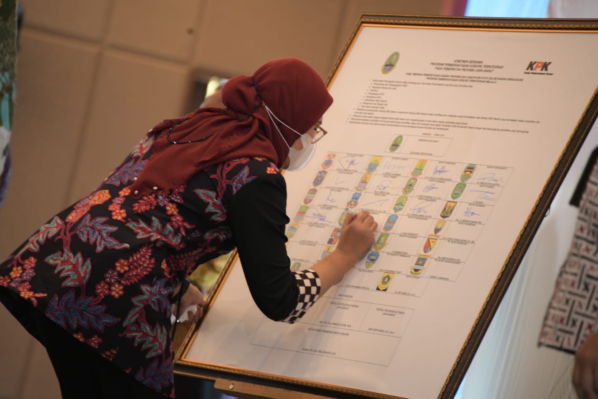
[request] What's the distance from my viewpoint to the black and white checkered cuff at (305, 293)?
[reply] About 1968 mm.
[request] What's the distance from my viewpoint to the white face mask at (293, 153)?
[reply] About 2077 mm.
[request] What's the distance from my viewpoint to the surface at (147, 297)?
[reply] About 1832 mm.
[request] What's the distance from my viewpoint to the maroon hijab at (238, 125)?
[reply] About 1893 mm.
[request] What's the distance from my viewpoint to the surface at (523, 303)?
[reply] About 2551 mm.
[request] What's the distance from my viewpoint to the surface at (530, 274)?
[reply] About 2592 mm.
